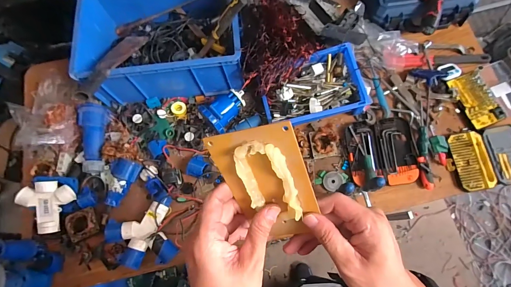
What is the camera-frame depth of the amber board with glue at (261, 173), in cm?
24.8
